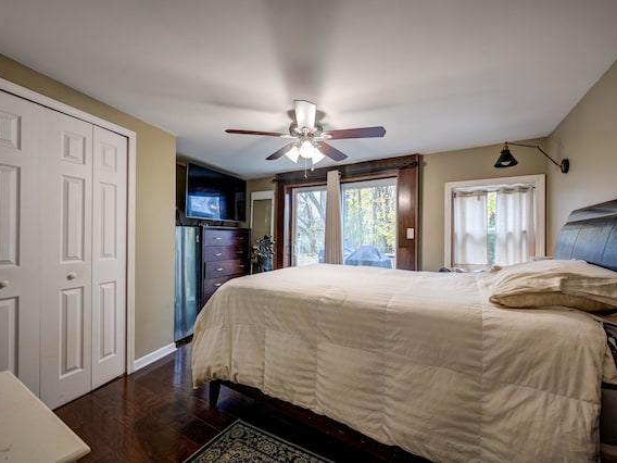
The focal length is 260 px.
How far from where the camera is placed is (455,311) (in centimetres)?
116

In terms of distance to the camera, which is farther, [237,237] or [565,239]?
[237,237]

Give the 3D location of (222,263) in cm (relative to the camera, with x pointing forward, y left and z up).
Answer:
(394, 131, -48)

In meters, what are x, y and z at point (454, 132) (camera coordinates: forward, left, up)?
(2.65, -1.49, 1.01)

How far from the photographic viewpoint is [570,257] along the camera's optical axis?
178 centimetres

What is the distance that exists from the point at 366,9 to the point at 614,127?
5.64ft

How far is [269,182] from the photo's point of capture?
4660 mm

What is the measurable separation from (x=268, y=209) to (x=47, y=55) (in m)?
3.30

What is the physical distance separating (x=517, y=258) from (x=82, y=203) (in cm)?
418

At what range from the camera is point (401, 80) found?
5.90 feet

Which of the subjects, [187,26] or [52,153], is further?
[52,153]

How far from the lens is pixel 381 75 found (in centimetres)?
174

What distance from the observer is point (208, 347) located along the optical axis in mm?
1775

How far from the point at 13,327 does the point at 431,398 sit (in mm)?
2520

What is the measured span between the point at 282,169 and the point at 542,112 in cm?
312

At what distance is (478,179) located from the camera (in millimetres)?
3008

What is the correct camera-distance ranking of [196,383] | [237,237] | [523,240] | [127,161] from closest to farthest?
[196,383], [127,161], [523,240], [237,237]

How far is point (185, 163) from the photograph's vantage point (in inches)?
151

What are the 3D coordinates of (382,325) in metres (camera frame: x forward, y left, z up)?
(1.26, -0.36, -0.46)

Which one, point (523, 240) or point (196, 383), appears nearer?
point (196, 383)

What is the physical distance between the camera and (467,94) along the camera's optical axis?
1945 millimetres

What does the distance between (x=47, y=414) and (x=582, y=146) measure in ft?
10.9

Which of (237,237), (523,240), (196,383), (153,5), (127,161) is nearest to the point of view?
(153,5)
